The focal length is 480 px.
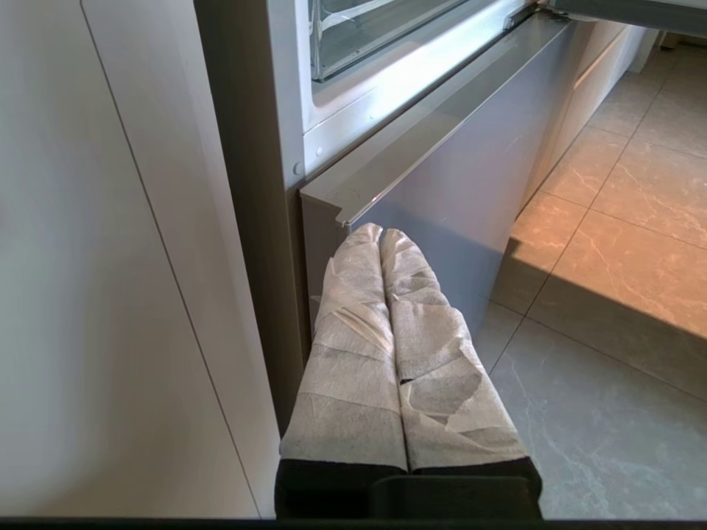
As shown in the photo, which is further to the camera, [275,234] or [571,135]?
[571,135]

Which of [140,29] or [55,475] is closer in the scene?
[140,29]

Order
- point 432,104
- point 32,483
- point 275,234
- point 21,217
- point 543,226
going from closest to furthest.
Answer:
1. point 21,217
2. point 32,483
3. point 275,234
4. point 432,104
5. point 543,226

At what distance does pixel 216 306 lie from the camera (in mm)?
410

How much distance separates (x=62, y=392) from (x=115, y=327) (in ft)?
0.170

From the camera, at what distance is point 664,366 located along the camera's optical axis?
1.217 meters

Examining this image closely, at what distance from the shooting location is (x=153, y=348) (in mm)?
363

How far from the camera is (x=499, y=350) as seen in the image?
124.2 centimetres

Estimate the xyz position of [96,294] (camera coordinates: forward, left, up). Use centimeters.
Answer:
(29.6, 16.1, -1.8)

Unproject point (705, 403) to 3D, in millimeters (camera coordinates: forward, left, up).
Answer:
(1148, -821, -325)

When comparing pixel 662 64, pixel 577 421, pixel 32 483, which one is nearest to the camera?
pixel 32 483

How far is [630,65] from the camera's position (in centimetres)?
237.7

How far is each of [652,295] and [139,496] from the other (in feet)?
4.641

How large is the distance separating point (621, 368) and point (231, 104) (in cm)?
120.2

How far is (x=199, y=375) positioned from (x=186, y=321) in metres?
0.073

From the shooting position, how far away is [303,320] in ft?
1.645

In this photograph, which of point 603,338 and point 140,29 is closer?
point 140,29

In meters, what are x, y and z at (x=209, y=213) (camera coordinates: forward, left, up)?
(0.354, 0.107, 0.038)

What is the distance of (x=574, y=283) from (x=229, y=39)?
132.4 centimetres

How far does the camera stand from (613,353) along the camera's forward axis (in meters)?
1.243

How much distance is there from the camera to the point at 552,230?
1.570 m

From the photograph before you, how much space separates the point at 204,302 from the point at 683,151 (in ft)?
6.888

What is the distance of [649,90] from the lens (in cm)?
223.0
